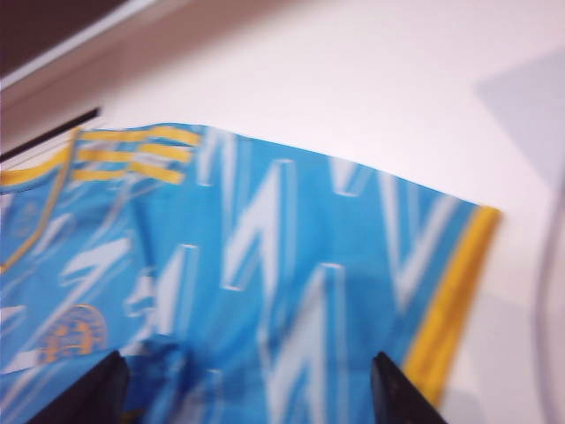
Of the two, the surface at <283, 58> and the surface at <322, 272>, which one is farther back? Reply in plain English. The surface at <283, 58> is deeper.
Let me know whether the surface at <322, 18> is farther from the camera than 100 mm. yes
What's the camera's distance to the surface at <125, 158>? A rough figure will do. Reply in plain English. Roughly 378 mm from the viewpoint.
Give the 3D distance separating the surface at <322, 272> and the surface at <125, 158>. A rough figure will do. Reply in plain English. Straight line: 234 mm.
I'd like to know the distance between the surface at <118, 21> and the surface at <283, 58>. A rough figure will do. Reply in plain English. My estimate is 272 mm.
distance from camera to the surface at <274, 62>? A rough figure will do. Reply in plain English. Somewhere near 343 mm.
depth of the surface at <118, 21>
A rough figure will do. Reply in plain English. 490 mm from the camera.
